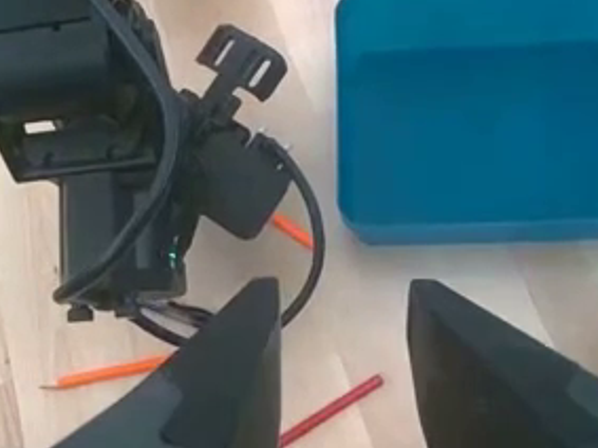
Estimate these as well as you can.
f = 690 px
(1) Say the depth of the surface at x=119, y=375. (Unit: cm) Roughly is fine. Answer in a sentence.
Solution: The z-distance from the camera to the surface at x=119, y=375 is 51 centimeters.
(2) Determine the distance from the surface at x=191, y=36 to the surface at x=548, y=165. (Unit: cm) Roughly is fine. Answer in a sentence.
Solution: The segment joining the surface at x=191, y=36 and the surface at x=548, y=165 has a length of 32 centimeters.
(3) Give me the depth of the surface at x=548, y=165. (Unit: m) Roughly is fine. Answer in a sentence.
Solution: The range from the camera to the surface at x=548, y=165 is 0.52 meters.
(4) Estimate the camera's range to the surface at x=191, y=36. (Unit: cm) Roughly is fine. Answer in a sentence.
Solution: The surface at x=191, y=36 appears at a camera distance of 60 centimeters.
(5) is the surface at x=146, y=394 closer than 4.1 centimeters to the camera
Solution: no
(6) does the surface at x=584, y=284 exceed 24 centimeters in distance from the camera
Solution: yes
